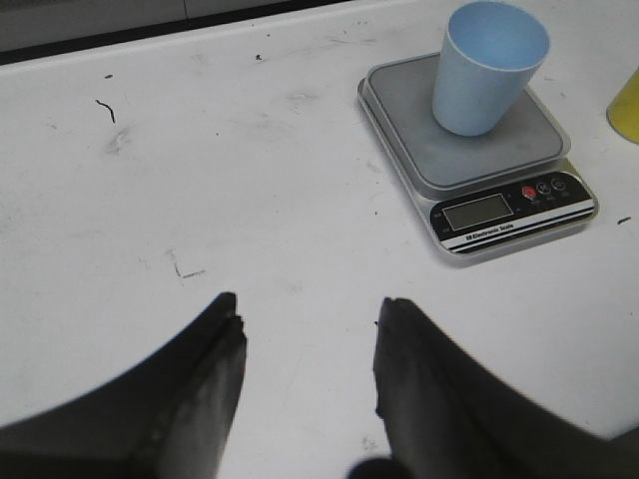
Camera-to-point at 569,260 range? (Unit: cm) about 39.9 cm
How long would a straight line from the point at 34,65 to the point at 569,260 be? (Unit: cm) about 51.9 cm
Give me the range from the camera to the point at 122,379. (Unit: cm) about 7.8 cm
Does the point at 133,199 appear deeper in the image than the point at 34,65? nope
